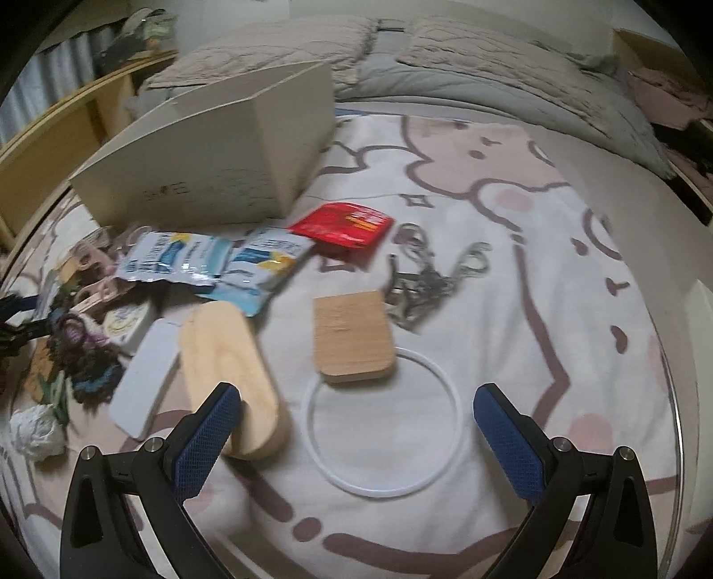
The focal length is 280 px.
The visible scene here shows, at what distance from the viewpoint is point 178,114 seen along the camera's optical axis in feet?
1.082

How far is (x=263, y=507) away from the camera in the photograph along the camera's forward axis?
0.099 meters

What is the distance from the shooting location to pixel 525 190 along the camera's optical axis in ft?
0.821

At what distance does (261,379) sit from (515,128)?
1.614 ft

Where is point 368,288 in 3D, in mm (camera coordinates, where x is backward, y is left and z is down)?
(-176, -6, -12)

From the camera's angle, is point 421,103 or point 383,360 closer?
point 383,360

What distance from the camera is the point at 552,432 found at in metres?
0.111

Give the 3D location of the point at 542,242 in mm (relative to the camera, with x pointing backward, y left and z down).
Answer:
(-198, -162, -57)

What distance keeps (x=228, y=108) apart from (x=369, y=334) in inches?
7.12

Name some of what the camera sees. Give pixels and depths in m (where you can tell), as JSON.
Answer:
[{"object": "small wooden block", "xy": [352, 338], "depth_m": 0.145}, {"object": "cream shoe box", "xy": [213, 169], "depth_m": 0.183}, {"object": "red packet", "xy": [343, 225], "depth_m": 0.200}, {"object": "metal chain", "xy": [423, 276]}, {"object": "white ring", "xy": [383, 416]}]

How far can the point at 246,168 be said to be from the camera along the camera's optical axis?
18.5 cm

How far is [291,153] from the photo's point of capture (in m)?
0.218

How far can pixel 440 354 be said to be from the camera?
0.479ft

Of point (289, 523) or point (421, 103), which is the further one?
point (421, 103)

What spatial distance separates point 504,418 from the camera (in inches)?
3.17

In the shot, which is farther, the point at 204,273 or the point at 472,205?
the point at 472,205

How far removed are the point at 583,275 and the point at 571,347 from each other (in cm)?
8.0

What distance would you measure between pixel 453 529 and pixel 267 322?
0.154 metres
